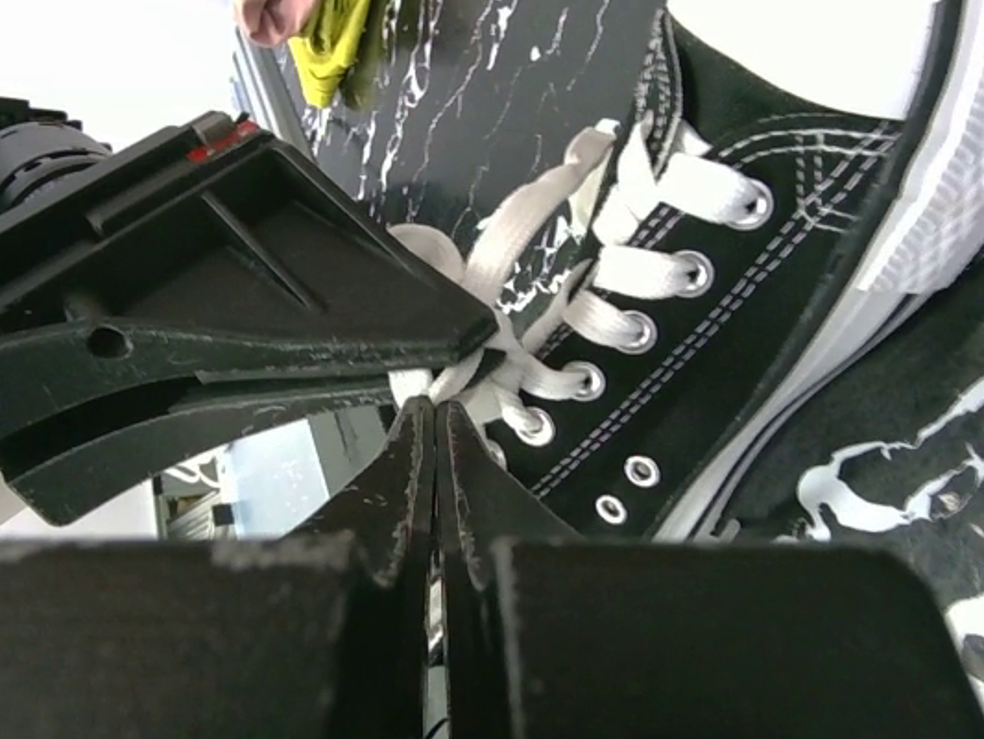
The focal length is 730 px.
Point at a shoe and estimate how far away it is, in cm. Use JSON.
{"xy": [816, 154], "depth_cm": 12.6}
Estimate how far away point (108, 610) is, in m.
0.03
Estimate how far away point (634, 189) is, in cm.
15.4
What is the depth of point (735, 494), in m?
0.20
